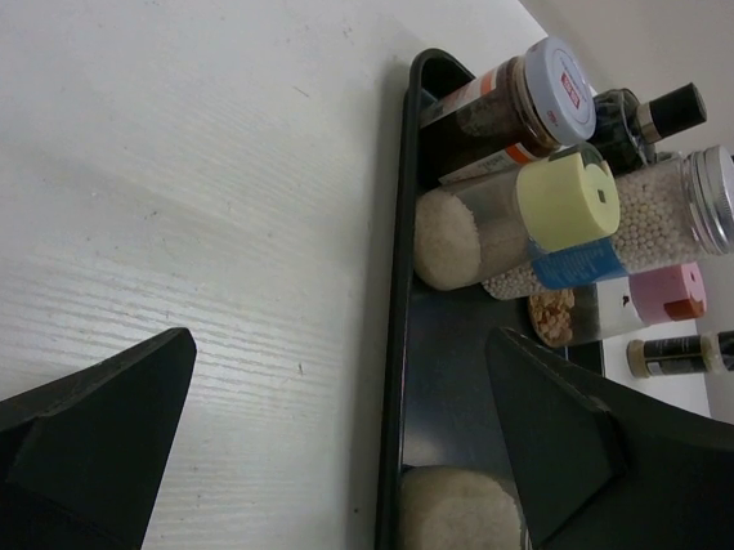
Question: Left or right: which way must the jaws travel to line up with the tray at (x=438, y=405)? Tell me briefly.
Answer: Going by the photo, right.

Question: Report the distance the glossy black cap at (x=679, y=110) lies ahead of the fingertips along the gripper's heading. Use inches. Round it. Tell me briefly.
Answer: 7 in more.

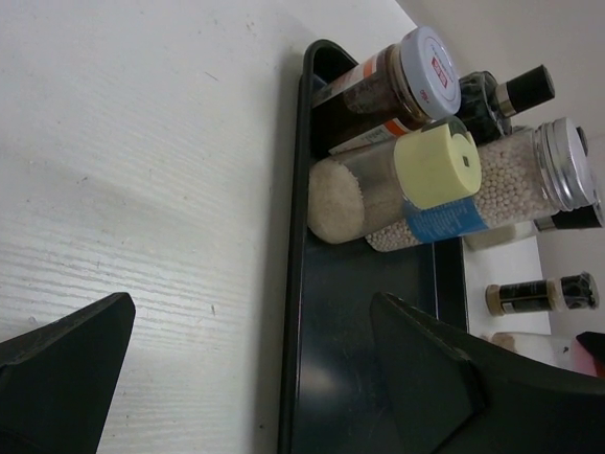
Question: Left or right: which way must the jaws travel to line up with the blue label at (x=457, y=219)? Tell me briefly.
Answer: Going by the photo, right.

Question: Report the distance the glossy black cap at (x=532, y=89) lies ahead of the fingertips along the gripper's heading. Use inches. Round it. Tell me briefly.
Answer: 7 in more.

